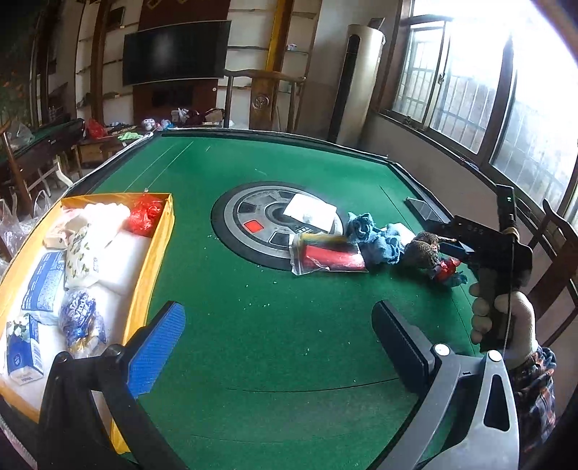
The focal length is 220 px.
Let me know the depth of the green felt table at column 253, row 325. A rough figure will do. Answer: 21cm
Is the camera more than 100cm away from the point at column 176, row 152? Answer: no
How far is the point at column 228, row 186 from me, looking through this camera? A rough figure will do. Answer: 41cm
